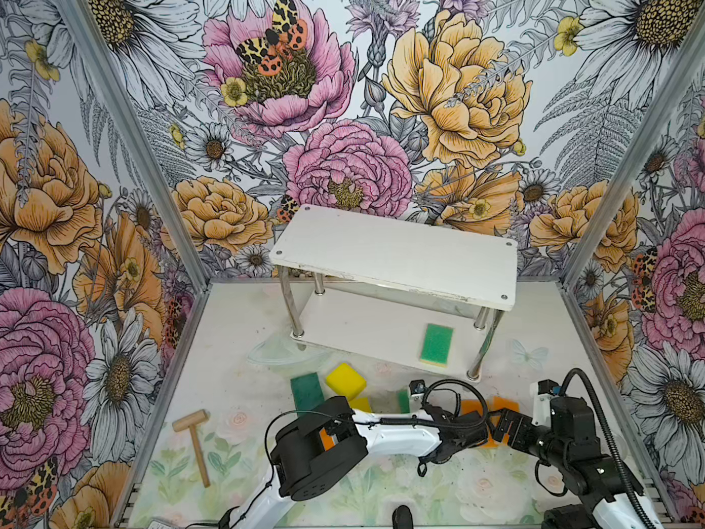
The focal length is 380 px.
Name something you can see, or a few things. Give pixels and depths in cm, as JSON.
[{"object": "black stapler", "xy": [402, 518], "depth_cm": 76.4}, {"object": "small wooden mallet", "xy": [181, 422], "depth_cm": 91.4}]
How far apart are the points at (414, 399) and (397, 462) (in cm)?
15.9
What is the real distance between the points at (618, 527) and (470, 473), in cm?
35.5
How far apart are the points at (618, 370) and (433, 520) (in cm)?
66.2
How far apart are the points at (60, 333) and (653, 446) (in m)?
1.291
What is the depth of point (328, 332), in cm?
102.9
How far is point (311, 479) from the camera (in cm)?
49.8
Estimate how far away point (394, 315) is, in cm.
108.7
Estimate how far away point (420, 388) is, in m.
0.814
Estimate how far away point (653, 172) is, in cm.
92.1
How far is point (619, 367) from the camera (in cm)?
104.3
